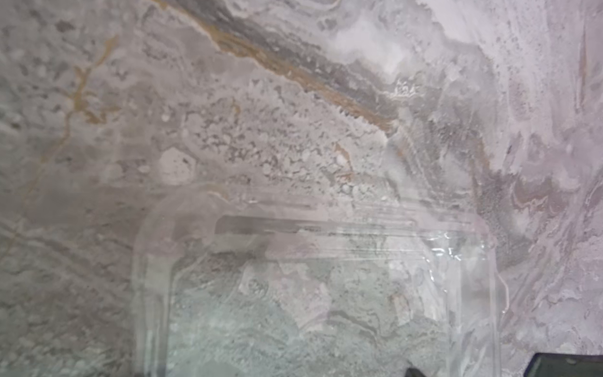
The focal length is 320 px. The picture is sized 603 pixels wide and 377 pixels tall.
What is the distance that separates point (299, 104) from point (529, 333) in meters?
0.27

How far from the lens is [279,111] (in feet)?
0.35

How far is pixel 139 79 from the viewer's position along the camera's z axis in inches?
3.26

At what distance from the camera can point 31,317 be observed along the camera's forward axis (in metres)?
0.08

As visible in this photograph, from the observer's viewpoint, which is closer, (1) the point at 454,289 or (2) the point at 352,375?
(2) the point at 352,375

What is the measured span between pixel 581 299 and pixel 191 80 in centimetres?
39.9

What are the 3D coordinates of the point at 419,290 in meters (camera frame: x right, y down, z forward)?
(0.060, 0.050, 0.171)

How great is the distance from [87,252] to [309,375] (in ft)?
0.33

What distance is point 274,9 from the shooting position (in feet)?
0.33

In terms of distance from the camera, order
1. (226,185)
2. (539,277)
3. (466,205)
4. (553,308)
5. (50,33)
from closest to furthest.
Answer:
(50,33), (226,185), (466,205), (539,277), (553,308)

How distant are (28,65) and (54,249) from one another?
0.04 meters

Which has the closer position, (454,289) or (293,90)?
(293,90)

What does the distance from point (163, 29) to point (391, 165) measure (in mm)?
99

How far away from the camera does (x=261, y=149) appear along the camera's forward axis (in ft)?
0.35

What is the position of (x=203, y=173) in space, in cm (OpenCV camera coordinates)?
(-3.0, -0.4, 9.7)

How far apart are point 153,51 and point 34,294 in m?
0.07

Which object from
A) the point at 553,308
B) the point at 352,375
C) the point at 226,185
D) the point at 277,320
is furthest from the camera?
the point at 553,308

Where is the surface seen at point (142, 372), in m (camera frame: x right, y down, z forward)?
(-0.050, 0.054, 0.096)

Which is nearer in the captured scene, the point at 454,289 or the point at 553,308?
the point at 454,289

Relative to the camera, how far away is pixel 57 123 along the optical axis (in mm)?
74

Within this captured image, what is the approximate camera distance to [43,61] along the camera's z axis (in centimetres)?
7.1

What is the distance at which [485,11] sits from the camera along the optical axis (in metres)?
0.16

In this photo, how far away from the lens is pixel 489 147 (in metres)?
0.18
